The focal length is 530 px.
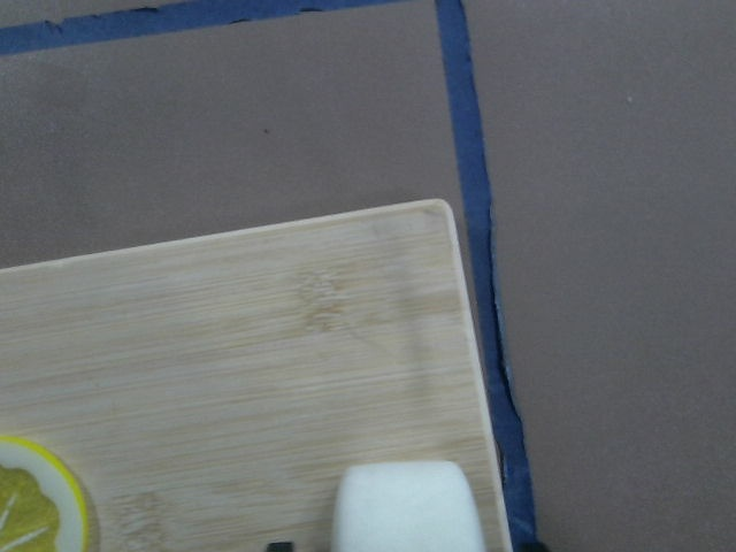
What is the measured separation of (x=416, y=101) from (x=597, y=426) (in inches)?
4.67

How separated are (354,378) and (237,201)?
0.07 meters

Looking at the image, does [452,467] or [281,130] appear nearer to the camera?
[452,467]

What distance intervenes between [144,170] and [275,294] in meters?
0.06

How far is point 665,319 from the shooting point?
170mm

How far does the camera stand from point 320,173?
0.17m

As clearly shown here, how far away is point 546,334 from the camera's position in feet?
0.56

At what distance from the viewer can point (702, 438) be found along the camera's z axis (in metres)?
0.17

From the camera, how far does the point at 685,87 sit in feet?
0.57

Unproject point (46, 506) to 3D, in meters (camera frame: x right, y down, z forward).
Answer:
(-0.093, 0.066, 0.154)

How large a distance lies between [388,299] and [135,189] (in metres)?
0.09

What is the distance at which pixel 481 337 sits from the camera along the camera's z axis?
169 mm

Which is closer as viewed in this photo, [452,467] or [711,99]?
[452,467]

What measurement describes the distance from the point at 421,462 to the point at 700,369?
3.78 inches

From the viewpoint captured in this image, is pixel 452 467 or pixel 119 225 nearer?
pixel 452 467

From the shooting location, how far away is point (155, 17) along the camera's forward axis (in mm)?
179

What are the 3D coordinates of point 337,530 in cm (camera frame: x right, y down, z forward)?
(-0.7, 6.1, 12.9)

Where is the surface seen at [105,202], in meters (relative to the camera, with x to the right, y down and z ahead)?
(-0.086, -0.025, 0.175)

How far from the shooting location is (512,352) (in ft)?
0.56

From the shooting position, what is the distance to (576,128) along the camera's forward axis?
0.17 metres
